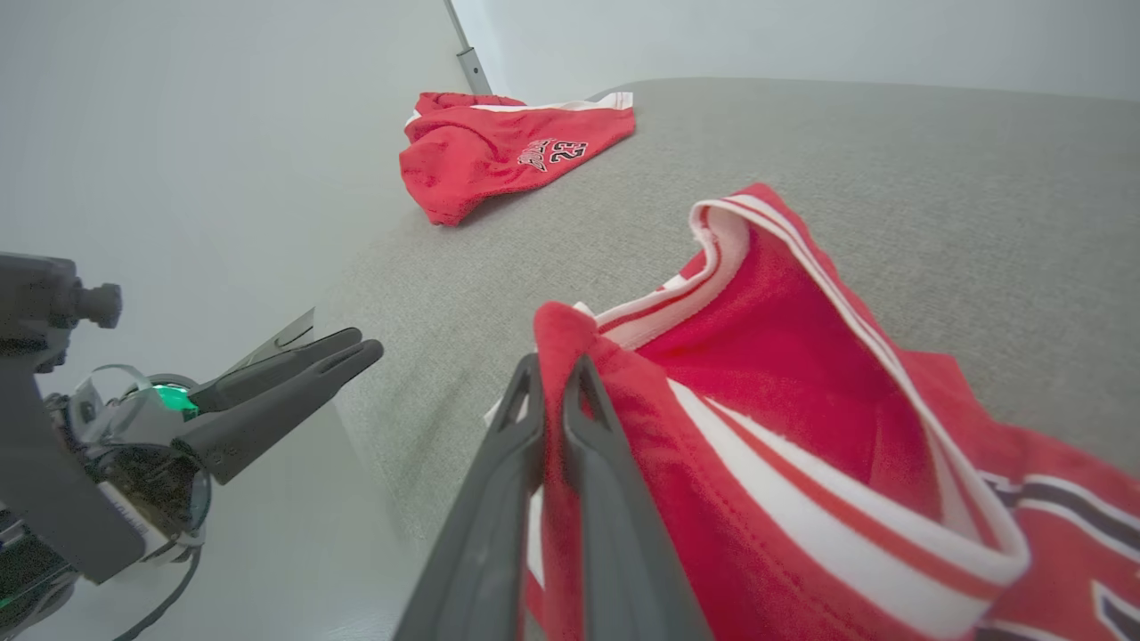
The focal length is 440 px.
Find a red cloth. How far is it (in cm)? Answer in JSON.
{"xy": [492, 148], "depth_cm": 38.0}
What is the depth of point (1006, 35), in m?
0.351
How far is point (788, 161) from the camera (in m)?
0.264
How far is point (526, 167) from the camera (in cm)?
35.9
